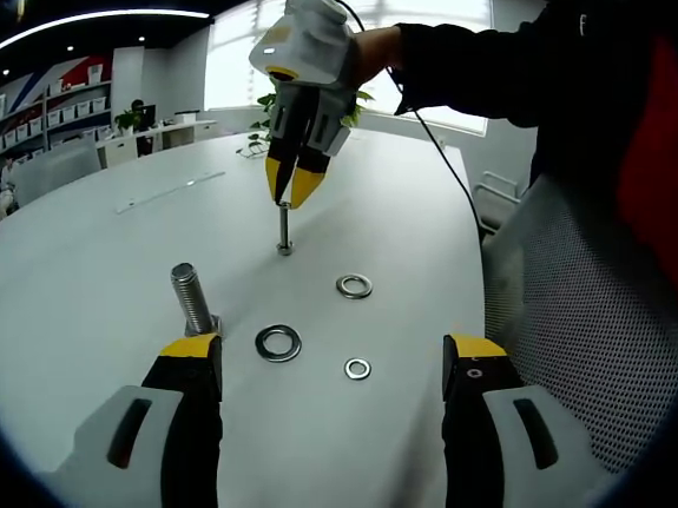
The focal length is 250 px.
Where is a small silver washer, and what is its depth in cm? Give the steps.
Pixel: (347, 278)
Edges: (336, 286), (372, 286)
Apparent size = 372 - 336 = 36 px
True size: about 3.6 cm
Depth = focal length * true size / apparent size = 250 * 3.6 / 36 = 25.0 cm
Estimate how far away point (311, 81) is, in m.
0.179
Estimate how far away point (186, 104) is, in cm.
388.5
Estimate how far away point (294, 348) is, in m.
0.173
